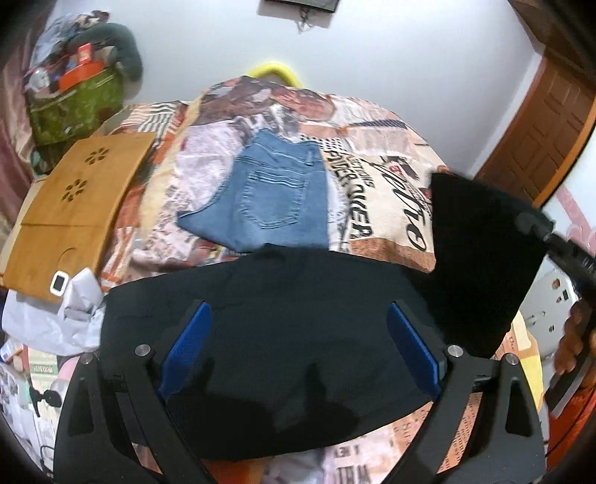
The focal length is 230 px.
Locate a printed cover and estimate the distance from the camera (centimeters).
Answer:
[372, 156], 58.1 centimeters

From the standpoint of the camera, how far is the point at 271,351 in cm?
21.8

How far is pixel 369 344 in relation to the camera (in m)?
0.222

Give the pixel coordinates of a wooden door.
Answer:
[551,123]

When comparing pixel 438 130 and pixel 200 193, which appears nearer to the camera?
pixel 200 193

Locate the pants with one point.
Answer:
(477, 260)

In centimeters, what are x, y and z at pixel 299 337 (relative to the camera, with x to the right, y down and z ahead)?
(0.0, 10.4, 23.0)

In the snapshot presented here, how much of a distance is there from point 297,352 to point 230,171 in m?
0.362

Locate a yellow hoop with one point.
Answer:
[271, 70]

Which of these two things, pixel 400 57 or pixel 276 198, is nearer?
pixel 276 198

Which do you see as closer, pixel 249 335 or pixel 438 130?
pixel 249 335

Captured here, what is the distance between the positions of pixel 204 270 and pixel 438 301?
0.315 meters

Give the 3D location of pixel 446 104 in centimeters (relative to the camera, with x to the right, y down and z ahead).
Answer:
(115.5, -106.3, 129.1)

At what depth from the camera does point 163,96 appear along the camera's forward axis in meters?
1.053

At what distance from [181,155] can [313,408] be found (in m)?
0.467

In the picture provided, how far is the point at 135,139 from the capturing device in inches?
18.47

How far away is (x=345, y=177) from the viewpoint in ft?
1.476

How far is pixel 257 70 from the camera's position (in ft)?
3.458

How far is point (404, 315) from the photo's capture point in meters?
0.092

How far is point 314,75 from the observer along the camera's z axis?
3.729ft

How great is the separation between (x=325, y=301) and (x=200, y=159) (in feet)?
1.196
